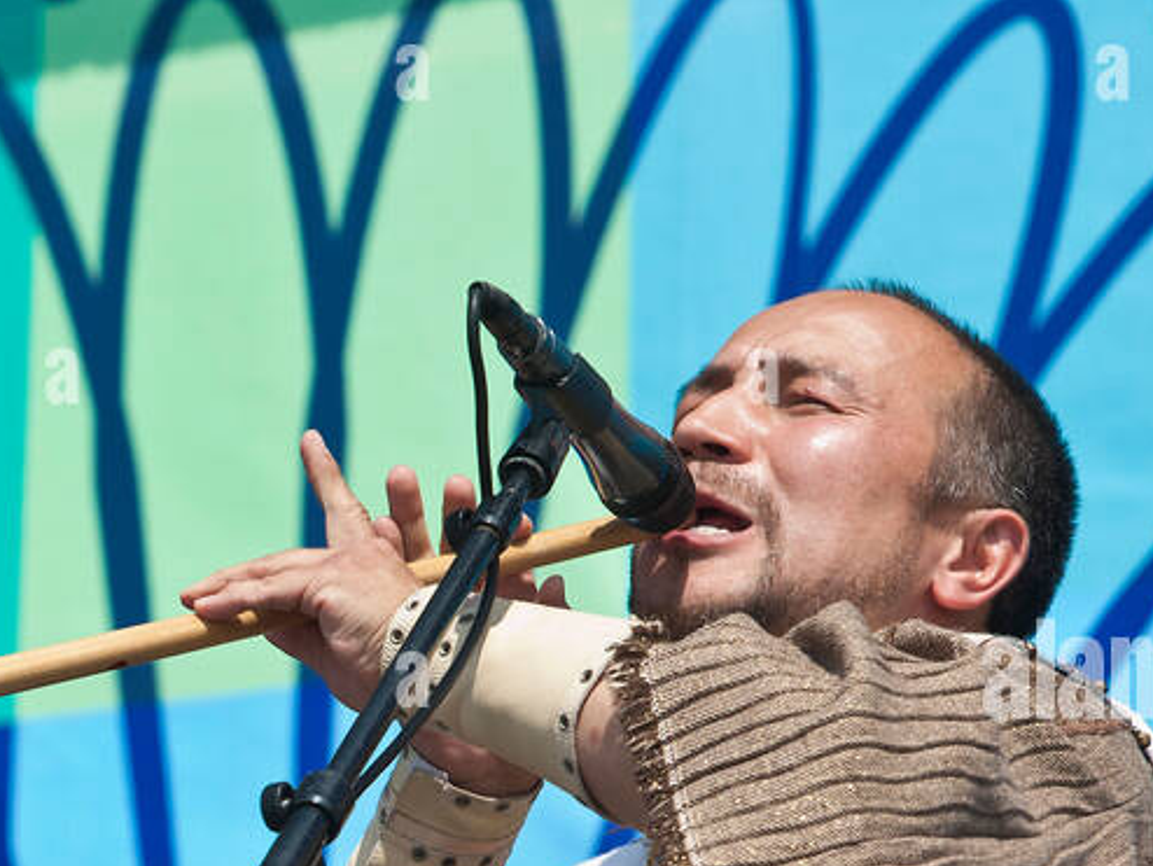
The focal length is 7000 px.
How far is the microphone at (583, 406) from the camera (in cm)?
471.1
